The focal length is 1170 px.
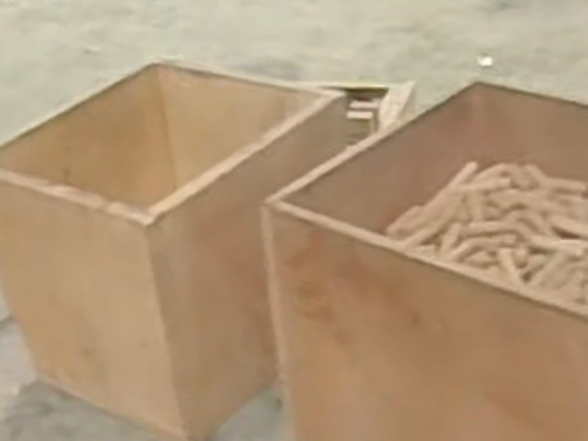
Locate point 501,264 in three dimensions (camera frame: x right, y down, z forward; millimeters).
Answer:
(157, 34, 920)

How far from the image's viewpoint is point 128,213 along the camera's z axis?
869 millimetres

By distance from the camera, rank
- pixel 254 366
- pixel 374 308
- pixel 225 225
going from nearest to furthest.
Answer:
pixel 374 308 < pixel 225 225 < pixel 254 366

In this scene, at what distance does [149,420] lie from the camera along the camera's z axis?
3.316ft

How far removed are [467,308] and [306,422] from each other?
0.712 feet

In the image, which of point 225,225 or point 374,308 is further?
point 225,225

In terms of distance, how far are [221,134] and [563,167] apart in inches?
12.26

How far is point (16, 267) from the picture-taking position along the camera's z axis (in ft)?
3.278

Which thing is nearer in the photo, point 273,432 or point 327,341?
point 327,341

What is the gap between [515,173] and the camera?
100.9 centimetres

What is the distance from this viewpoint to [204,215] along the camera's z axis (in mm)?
909

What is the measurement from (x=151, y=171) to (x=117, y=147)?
0.133ft

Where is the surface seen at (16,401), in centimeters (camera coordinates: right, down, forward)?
(-26.3, 17.1, 108.6)

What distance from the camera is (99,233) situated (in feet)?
2.941

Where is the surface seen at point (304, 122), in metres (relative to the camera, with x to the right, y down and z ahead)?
(0.008, -0.081, 1.002)

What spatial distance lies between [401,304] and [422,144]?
8.69 inches

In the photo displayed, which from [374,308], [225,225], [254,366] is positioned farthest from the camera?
[254,366]

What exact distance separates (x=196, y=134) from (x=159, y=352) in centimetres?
26.9

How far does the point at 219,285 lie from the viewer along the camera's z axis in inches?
37.50

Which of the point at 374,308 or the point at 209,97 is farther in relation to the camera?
the point at 209,97

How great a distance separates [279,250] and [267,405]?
9.00 inches

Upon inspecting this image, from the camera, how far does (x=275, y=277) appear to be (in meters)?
0.883

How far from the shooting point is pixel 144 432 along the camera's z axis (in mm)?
1027
